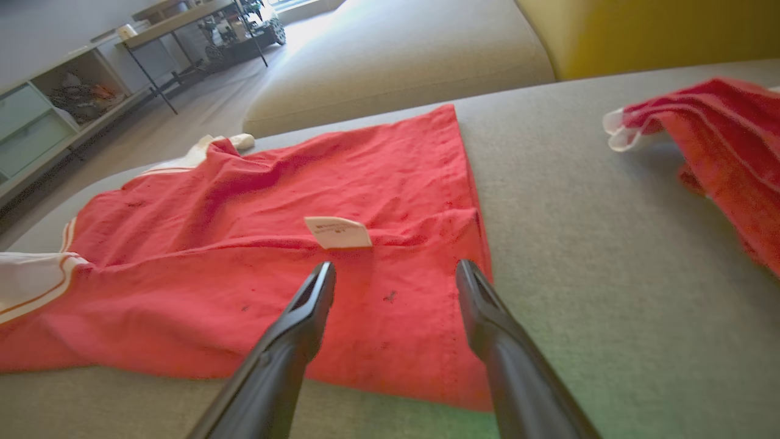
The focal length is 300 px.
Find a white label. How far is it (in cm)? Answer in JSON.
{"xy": [337, 232], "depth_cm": 15.8}
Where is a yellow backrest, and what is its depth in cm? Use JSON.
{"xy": [640, 30], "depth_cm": 33.5}
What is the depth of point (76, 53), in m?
1.76
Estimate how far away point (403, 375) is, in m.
0.12
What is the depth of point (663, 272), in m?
0.13
